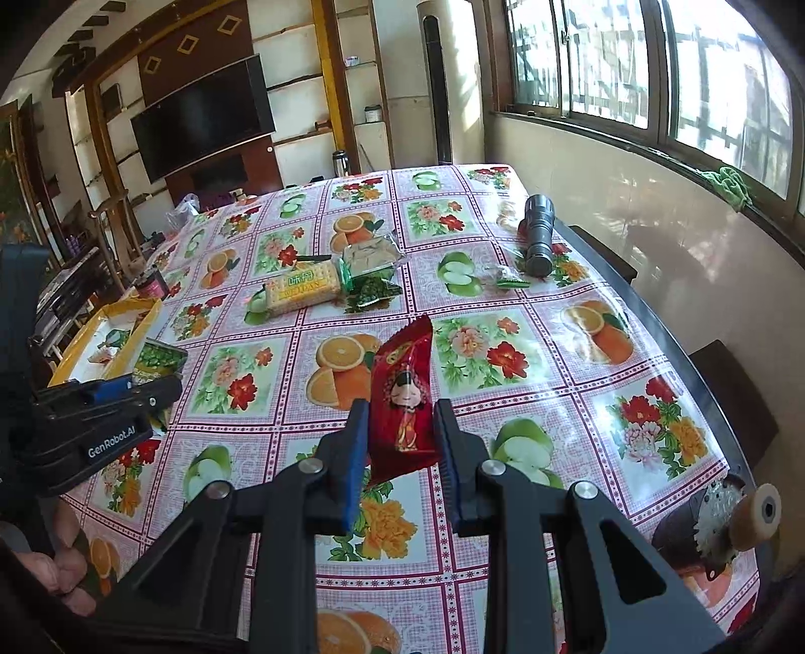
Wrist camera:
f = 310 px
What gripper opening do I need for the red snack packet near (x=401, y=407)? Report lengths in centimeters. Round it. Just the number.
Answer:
2
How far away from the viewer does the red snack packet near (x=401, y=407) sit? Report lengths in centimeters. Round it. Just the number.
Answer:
11
